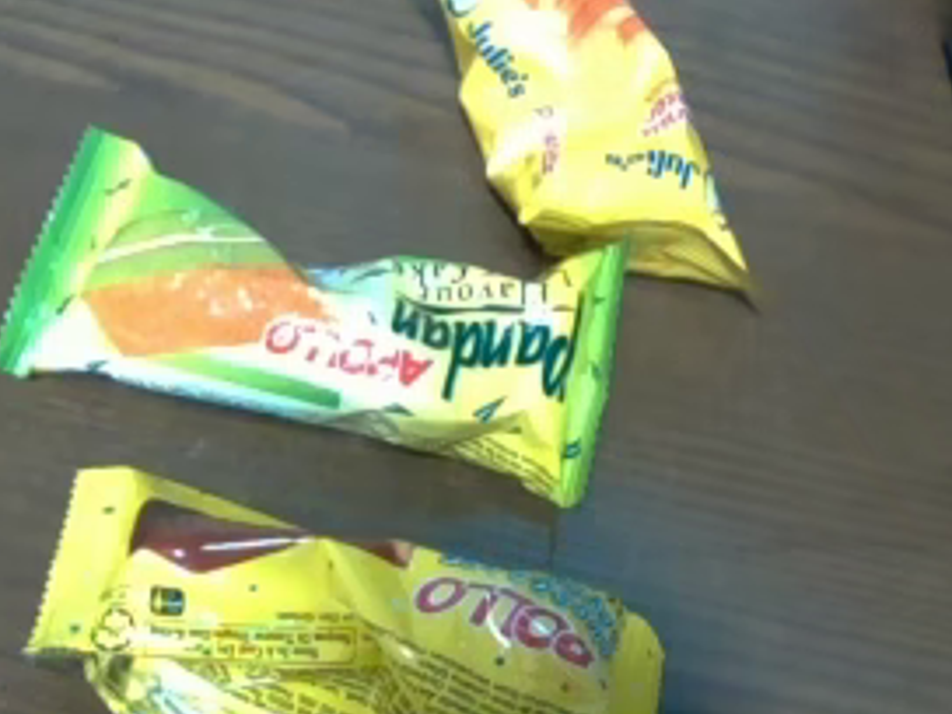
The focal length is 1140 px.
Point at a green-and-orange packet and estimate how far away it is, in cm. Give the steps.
Position in the image: (432, 355)
Opposite edges: (38, 244), (607, 379)
Span in the image = sqrt((607 - 38)^2 + (379 - 244)^2) = 585 px
Physical span ≈ 11.9 cm
Depth = focal length * physical span / span in the image = 1140 * 11.9 / 585 = 23.2 cm
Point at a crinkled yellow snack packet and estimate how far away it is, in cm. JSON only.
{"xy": [407, 687], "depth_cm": 18.4}
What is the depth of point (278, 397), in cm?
22.8
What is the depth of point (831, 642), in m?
0.224
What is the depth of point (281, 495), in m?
0.229
